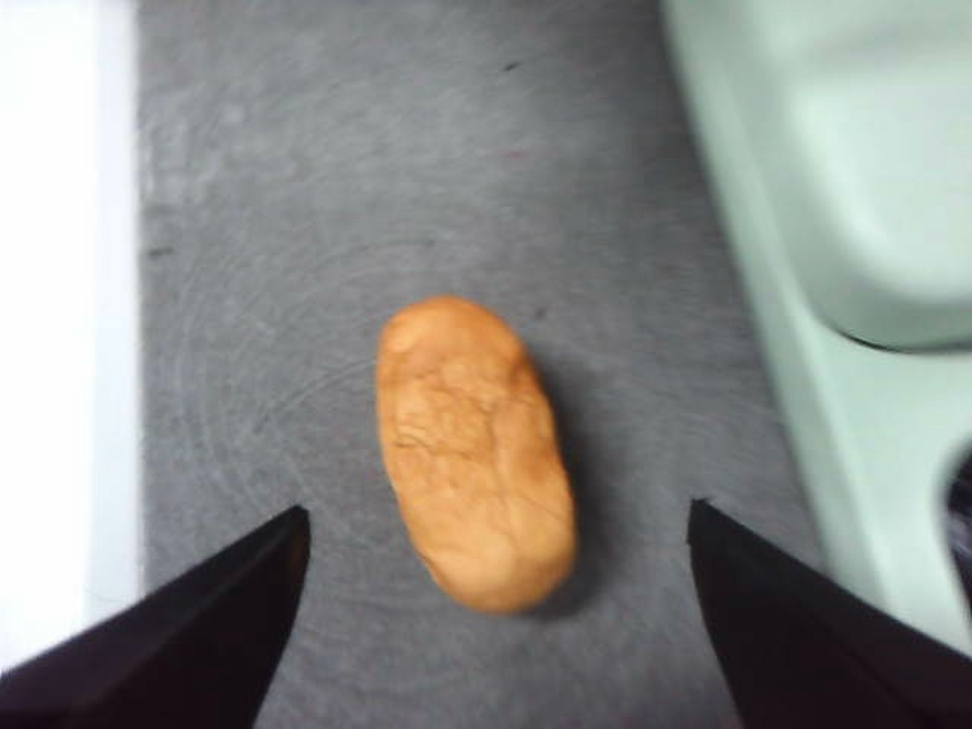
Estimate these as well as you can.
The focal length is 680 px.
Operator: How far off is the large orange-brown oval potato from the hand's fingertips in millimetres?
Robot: roughly 65 millimetres
